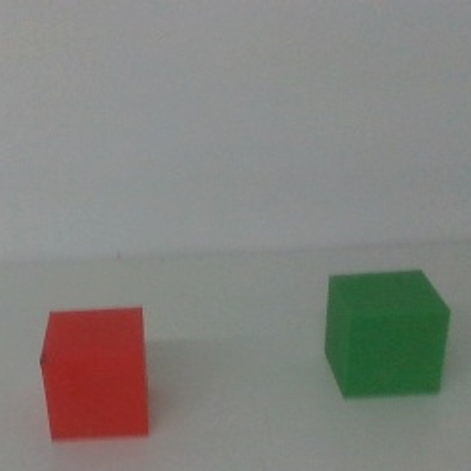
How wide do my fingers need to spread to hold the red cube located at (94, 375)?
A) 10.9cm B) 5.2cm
B) 5.2cm
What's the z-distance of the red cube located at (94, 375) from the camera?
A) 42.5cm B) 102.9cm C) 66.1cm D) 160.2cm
A) 42.5cm
